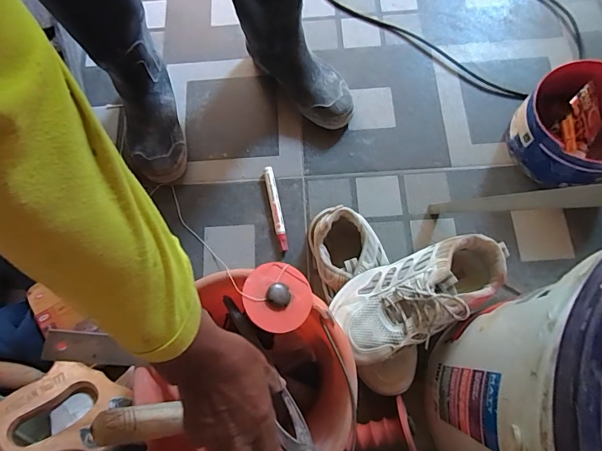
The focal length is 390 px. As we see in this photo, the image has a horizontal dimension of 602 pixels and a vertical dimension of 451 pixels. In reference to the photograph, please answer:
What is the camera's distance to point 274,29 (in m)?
0.605

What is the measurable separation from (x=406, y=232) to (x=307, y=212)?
0.166m

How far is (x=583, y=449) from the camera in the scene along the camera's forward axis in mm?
194

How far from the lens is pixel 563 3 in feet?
2.569

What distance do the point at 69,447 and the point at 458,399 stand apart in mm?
429

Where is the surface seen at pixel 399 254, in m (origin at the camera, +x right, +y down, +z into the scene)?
(0.157, 0.046, 0.622)

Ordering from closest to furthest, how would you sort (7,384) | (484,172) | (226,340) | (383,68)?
1. (226,340)
2. (7,384)
3. (484,172)
4. (383,68)

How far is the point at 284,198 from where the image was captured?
664 millimetres

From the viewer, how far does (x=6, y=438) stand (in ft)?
1.418

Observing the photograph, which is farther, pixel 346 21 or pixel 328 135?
pixel 346 21

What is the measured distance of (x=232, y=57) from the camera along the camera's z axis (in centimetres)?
76.0

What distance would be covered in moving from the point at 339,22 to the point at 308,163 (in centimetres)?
31.5

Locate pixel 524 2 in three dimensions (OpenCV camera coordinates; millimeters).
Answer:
(443, -443, 776)

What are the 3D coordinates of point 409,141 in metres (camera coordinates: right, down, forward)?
(0.191, -0.148, 0.690)

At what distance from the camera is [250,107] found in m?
0.730

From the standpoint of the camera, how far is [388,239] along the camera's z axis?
63.2cm

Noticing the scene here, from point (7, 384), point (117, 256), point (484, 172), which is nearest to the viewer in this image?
point (117, 256)

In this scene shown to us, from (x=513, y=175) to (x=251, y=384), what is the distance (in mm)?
555

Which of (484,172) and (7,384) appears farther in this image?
(484,172)

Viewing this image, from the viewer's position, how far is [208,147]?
698 mm

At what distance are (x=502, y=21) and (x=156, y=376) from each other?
866mm

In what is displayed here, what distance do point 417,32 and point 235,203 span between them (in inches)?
19.30

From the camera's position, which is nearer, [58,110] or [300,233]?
[58,110]
